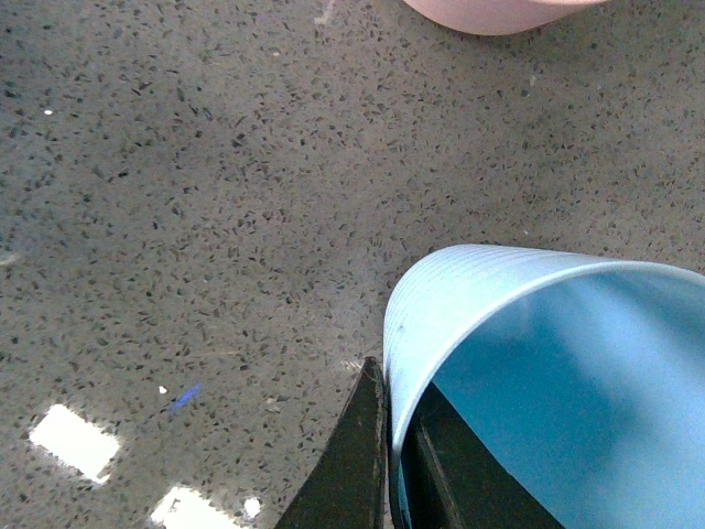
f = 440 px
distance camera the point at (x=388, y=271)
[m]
Approximately 0.159 m.
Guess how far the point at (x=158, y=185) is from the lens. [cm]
Approximately 14.3 cm.
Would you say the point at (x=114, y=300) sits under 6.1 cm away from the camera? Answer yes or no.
No.
